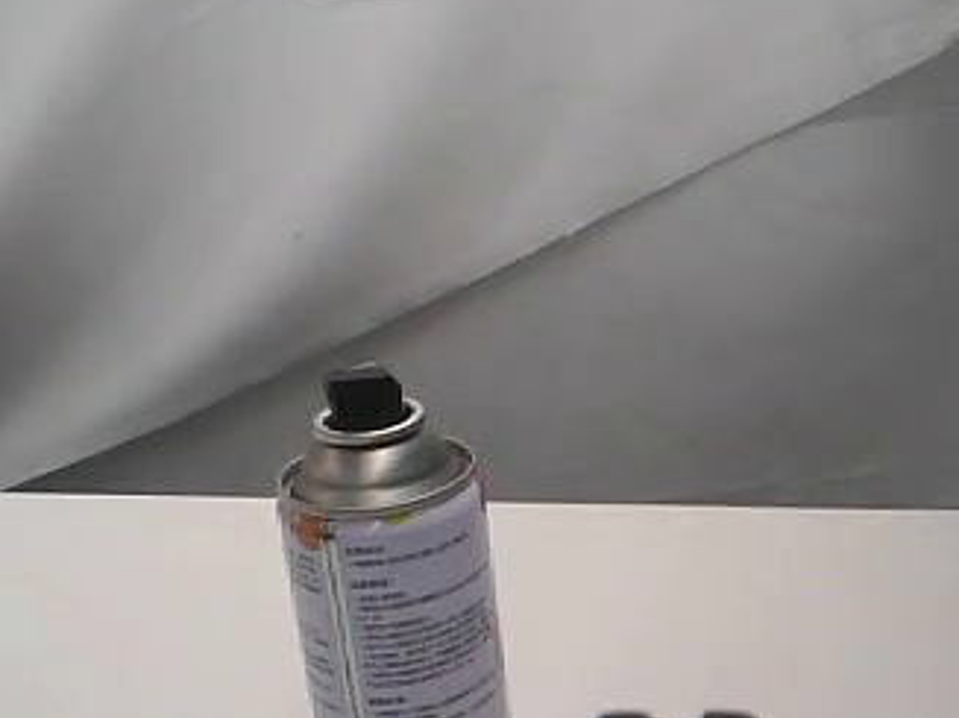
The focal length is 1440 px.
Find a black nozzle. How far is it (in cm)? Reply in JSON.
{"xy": [368, 402], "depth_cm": 43.6}
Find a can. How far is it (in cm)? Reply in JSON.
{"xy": [379, 502], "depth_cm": 42.3}
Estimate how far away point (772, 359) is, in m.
1.058
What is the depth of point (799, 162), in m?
0.993
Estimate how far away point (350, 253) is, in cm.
104.1
